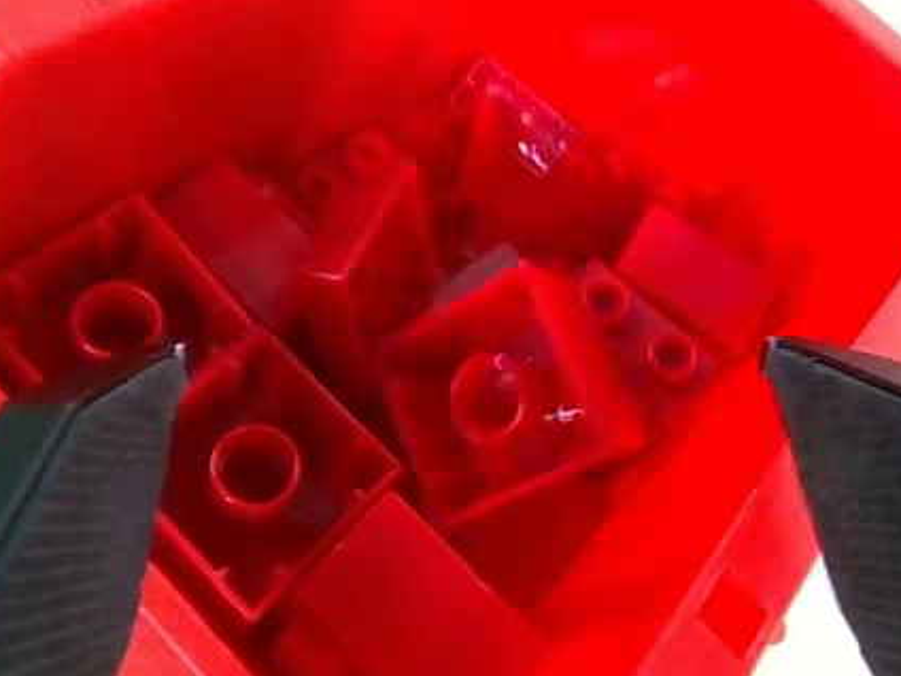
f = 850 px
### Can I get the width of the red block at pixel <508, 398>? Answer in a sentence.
A gripper closing on the red block at pixel <508, 398> needs an opening of about 1.5 inches.

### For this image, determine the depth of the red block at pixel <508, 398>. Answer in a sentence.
The scene depth at the red block at pixel <508, 398> is 5.6 inches.

